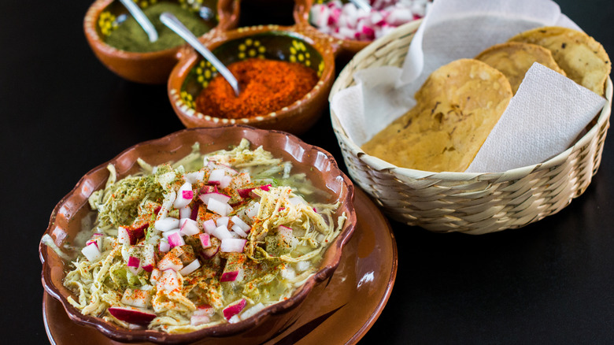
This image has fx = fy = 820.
Tell me the distance between the camera and the fried corn tortilla at (445, 119).

That's 22.4 inches.

how far the white paper napkin at (537, 121) from the woven basket at (466, 189)

Somewhere around 2.7 inches.

How far is the white paper napkin at (537, 121) from where the picture was taken?

About 19.8 inches from the camera.

depth of the woven basket at (466, 189)

Roughly 18.9 inches.

What's the range from the camera to the spot at (106, 115)?

Somewhere near 27.2 inches.

How much distance separates the camera from the spot at (437, 204)?

Close to 19.7 inches.

Give me the depth of the spot at (556, 283).

Roughly 19.9 inches.

